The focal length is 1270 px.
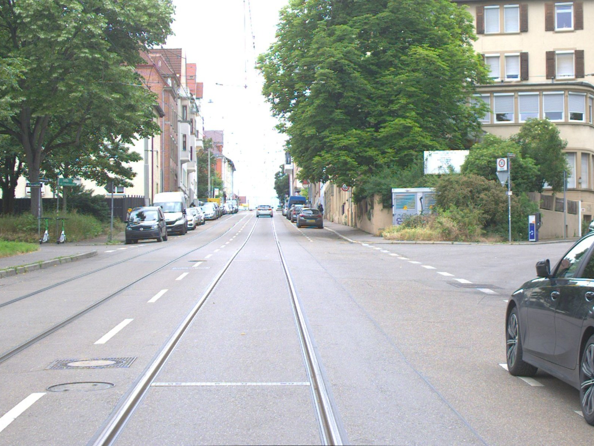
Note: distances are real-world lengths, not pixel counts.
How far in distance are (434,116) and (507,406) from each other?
62.3m

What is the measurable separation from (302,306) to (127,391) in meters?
8.54

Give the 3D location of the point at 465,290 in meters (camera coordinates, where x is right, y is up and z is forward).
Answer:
(3.21, -1.28, 24.23)

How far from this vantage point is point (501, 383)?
449 inches

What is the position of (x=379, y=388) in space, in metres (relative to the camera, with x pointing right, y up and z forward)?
(0.68, -1.36, 10.54)

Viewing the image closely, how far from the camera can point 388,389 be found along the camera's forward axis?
34.5 feet

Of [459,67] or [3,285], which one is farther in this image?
[459,67]

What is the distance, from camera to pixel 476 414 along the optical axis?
956 centimetres

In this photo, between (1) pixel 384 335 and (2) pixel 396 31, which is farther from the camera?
(2) pixel 396 31

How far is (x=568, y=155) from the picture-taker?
68.9 metres

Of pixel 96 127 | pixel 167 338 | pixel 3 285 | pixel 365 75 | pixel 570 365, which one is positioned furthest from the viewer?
pixel 365 75

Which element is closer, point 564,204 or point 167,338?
point 167,338

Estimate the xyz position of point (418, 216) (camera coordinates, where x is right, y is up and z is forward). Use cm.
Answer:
(599, 33, 6265)

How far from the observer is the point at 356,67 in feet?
231

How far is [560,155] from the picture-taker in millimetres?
68386

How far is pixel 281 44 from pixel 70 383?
220 ft

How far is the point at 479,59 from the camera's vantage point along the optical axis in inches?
2788

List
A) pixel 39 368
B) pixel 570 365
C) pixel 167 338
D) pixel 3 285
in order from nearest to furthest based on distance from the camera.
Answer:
pixel 570 365
pixel 39 368
pixel 167 338
pixel 3 285

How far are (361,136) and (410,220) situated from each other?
662 cm

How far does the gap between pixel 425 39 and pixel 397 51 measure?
3540 mm

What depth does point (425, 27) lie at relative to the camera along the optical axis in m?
72.8

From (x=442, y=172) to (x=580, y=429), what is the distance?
2326 inches

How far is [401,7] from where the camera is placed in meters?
71.5
